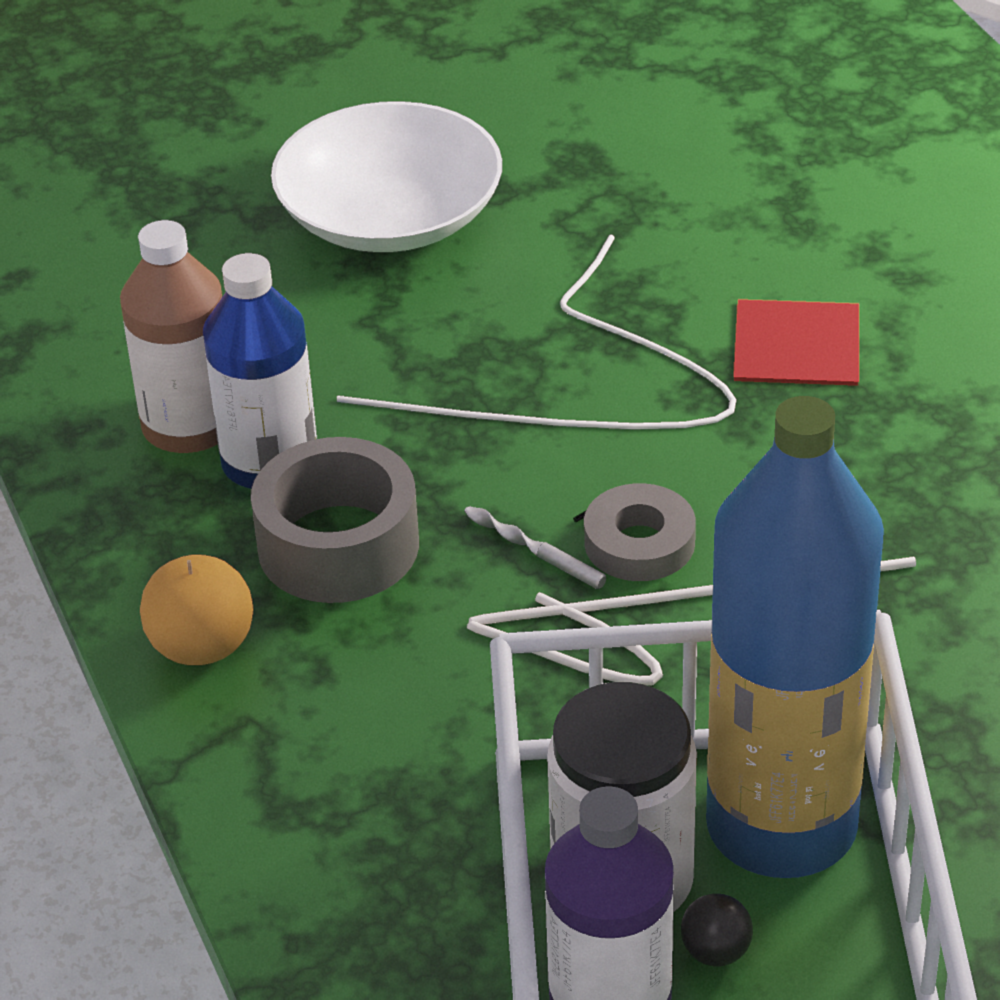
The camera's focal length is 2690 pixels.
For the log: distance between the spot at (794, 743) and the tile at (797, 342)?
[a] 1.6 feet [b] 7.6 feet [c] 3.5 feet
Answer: a
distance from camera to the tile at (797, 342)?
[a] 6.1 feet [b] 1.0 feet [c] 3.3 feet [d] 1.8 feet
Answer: a
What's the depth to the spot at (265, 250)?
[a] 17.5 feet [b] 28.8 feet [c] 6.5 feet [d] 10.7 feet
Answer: c
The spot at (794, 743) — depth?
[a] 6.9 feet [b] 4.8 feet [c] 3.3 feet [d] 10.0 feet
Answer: b
